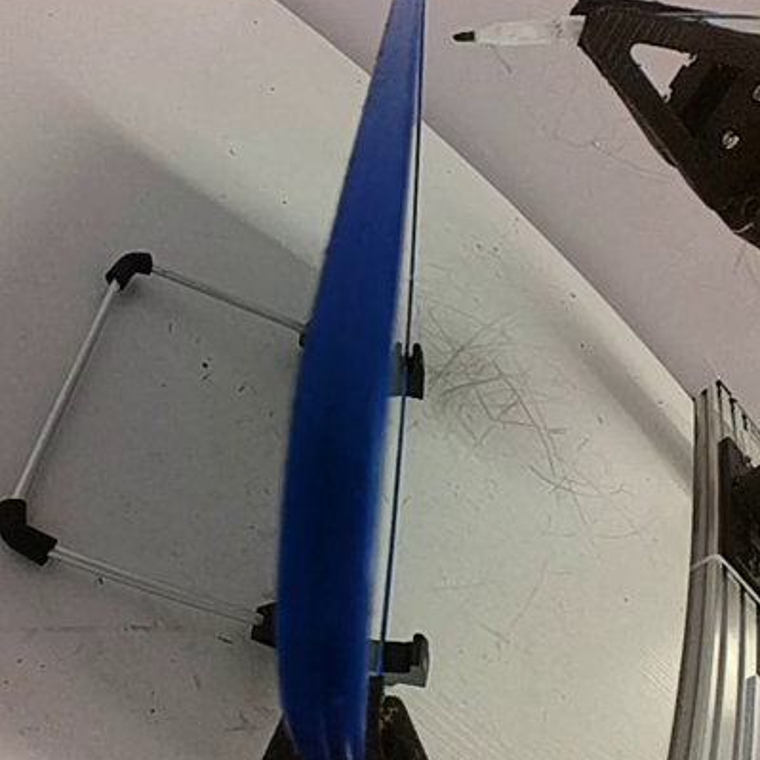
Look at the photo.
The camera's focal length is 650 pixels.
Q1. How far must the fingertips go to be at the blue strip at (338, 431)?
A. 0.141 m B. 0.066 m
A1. B

